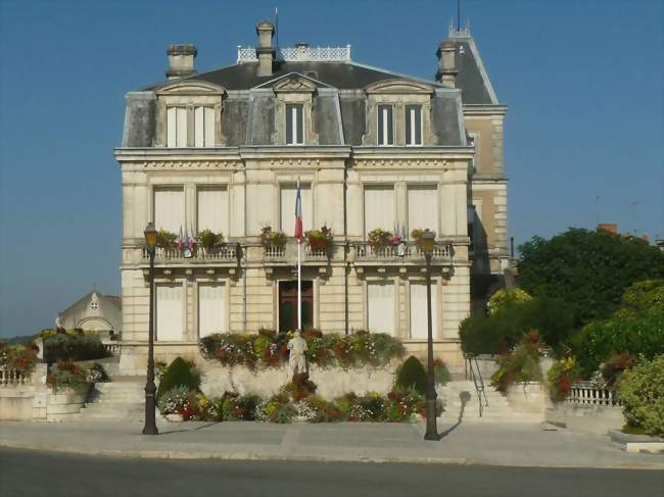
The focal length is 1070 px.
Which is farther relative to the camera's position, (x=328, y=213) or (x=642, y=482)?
(x=328, y=213)

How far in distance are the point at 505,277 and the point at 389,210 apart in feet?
35.7

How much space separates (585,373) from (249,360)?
10897mm

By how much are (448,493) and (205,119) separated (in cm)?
2530

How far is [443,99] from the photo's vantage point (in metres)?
41.7

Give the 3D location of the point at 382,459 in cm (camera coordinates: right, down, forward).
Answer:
(114, 479, 2414)

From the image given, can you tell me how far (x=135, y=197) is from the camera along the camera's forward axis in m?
40.8

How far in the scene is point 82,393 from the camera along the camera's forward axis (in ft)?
110

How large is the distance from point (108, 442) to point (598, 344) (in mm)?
14675

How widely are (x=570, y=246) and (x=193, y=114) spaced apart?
1640 centimetres

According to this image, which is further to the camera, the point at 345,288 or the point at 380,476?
the point at 345,288

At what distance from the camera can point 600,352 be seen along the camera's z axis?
31734 mm

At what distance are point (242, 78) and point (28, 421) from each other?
17.8 meters

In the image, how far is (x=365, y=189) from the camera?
4125cm

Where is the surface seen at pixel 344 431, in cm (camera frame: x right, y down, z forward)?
(36, 512, 2988)

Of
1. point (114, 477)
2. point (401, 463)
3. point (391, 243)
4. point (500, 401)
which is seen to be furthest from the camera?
point (391, 243)

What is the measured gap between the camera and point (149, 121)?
41.2 m

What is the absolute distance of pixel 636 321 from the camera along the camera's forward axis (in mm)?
31312

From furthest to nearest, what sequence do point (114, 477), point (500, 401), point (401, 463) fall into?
point (500, 401), point (401, 463), point (114, 477)

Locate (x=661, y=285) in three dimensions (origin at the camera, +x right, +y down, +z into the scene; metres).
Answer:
(12.83, 1.43, 41.53)

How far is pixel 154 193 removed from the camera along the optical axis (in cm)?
4116

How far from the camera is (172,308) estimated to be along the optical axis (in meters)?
40.7

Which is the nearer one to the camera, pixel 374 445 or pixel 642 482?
pixel 642 482
